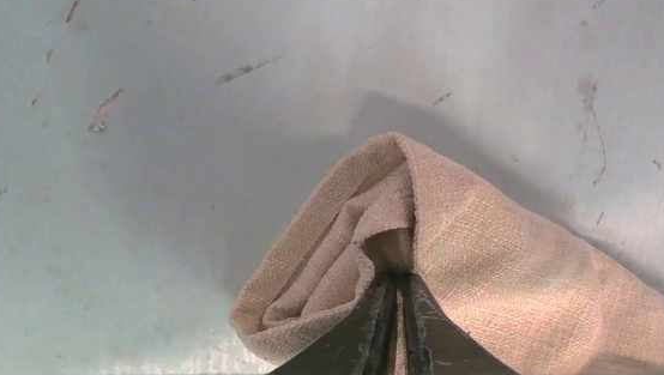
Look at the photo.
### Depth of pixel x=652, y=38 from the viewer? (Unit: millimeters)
183

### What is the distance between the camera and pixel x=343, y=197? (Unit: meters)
0.145

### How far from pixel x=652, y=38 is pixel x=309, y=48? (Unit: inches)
5.4

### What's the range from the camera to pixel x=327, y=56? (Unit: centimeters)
13.8

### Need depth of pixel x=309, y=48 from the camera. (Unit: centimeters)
13.6

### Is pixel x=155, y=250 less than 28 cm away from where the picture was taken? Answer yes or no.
Yes.

